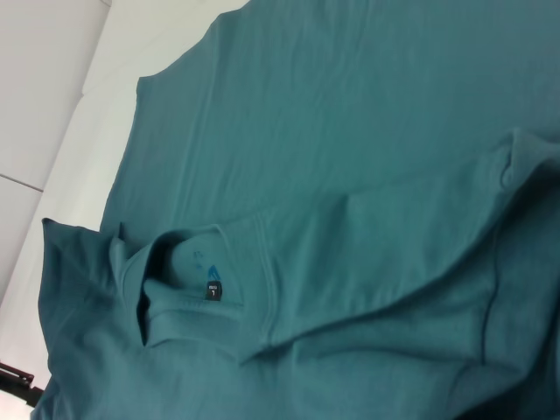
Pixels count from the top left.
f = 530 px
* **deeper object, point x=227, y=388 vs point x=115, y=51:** Point x=115, y=51
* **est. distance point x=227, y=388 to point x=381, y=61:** 22.4 cm
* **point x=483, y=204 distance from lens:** 23.9 cm
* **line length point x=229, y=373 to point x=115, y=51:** 70.7 cm
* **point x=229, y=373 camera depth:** 32.5 cm
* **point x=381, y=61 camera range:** 33.6 cm
